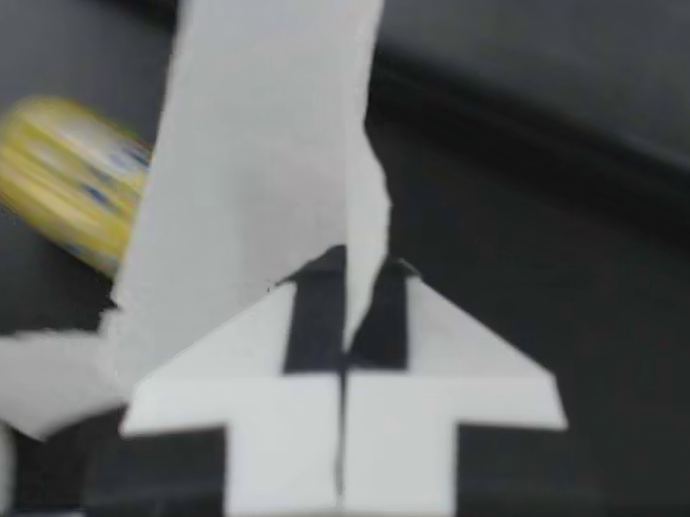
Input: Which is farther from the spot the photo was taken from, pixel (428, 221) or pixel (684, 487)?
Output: Pixel (428, 221), I'd say.
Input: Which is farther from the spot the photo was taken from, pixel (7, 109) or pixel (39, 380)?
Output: Pixel (7, 109), I'd say.
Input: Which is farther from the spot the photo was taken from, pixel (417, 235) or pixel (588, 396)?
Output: Pixel (417, 235), I'd say.
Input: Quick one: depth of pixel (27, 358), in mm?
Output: About 360 millimeters from the camera.
